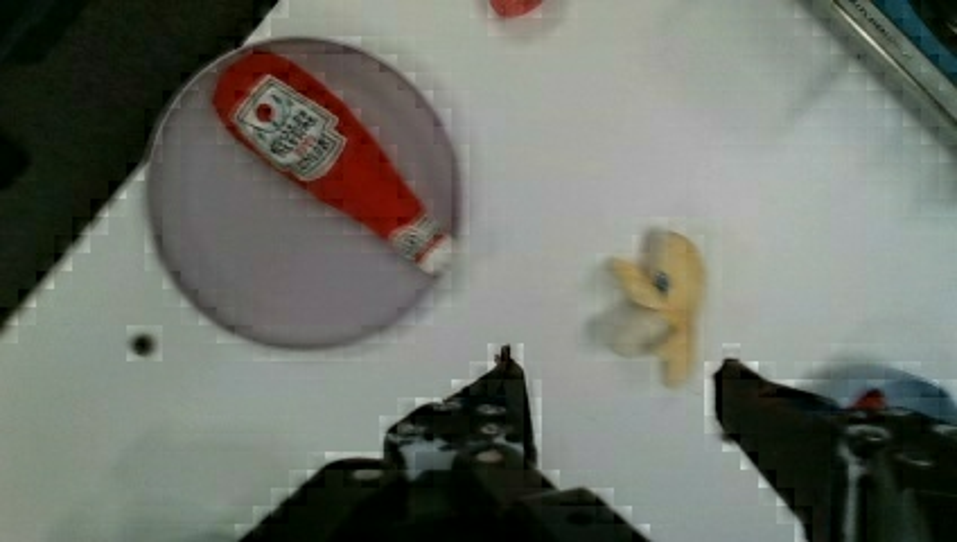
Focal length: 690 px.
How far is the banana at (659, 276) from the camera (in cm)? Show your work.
Real span ≈ 10.7 cm
Opposite edges: (639, 353), (672, 231)
Span in pixels = sqrt((672 - 639)^2 + (353 - 231)^2) = 126 px
Distance = focal length * real span / span in pixels = 690 * 10.7 / 126 = 58.6 cm
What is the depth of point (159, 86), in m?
1.24
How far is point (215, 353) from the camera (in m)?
0.57
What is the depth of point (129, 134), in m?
1.25
